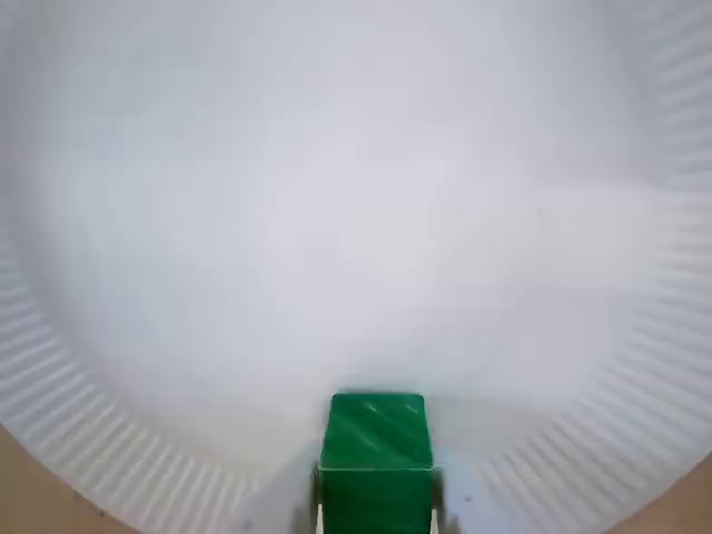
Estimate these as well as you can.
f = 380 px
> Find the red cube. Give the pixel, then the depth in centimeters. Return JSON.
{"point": null, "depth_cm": null}
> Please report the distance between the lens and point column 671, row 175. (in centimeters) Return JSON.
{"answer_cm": 8}
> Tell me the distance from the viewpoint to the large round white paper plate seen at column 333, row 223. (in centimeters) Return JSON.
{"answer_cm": 9}
